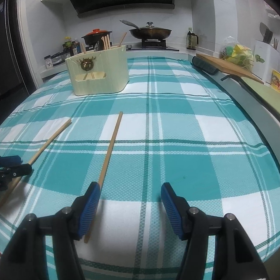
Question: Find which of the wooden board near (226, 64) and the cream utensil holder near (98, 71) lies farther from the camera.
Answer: In this photo, of the wooden board near (226, 64) and the cream utensil holder near (98, 71), the more distant one is the wooden board.

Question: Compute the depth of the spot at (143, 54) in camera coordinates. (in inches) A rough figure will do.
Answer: From where the picture was taken, the spot at (143, 54) is about 26 in away.

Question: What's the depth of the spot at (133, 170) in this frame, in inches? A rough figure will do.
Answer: The camera depth at the spot at (133, 170) is 7 in.

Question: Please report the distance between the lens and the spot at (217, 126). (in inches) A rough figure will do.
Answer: Judging by eye, the spot at (217, 126) is 9 in from the camera.

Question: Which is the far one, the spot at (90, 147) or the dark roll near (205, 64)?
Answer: Out of the spot at (90, 147) and the dark roll near (205, 64), the one further from the camera is the dark roll near (205, 64).

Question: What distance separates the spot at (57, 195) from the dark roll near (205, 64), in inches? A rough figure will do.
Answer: The straight-line distance between the spot at (57, 195) and the dark roll near (205, 64) is 24 in.

